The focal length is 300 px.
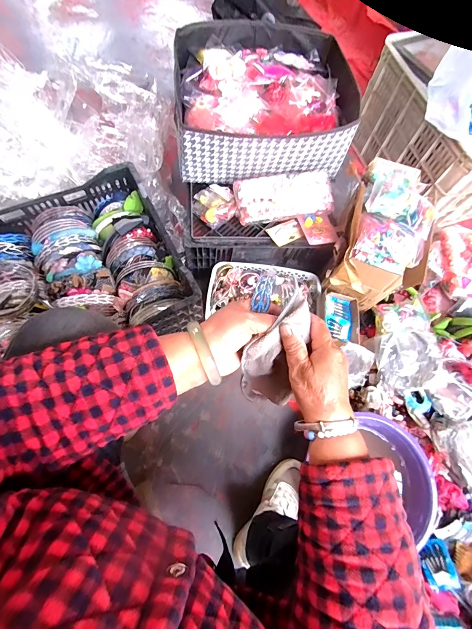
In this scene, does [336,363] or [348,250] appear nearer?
[336,363]

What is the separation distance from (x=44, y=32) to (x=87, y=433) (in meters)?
1.724

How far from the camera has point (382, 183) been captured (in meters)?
0.677

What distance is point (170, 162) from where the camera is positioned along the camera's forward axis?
1038 mm

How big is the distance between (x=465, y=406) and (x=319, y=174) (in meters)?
0.671

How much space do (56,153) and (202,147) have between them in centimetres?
47.7

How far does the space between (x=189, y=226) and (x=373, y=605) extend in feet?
2.333

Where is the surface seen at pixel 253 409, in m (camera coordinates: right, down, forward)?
(0.046, 0.248, 0.790)

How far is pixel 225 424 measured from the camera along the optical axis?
77.4cm

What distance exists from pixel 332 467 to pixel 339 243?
551mm

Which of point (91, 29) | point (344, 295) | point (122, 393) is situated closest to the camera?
point (122, 393)

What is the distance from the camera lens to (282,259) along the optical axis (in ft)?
2.767

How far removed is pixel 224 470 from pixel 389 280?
0.596 meters

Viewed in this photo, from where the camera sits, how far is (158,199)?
945 mm

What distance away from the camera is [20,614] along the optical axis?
149mm

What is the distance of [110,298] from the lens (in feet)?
2.293

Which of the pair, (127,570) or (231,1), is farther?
(231,1)

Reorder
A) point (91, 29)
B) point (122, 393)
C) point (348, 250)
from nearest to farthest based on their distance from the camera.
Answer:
point (122, 393) < point (348, 250) < point (91, 29)

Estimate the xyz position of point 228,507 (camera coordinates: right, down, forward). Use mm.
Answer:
(-18, 454, 713)

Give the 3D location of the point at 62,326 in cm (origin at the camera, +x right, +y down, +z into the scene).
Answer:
(-19.8, 1.4, 34.6)

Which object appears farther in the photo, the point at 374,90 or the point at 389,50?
the point at 374,90

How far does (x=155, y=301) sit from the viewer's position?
0.676 meters

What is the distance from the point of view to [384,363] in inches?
31.49
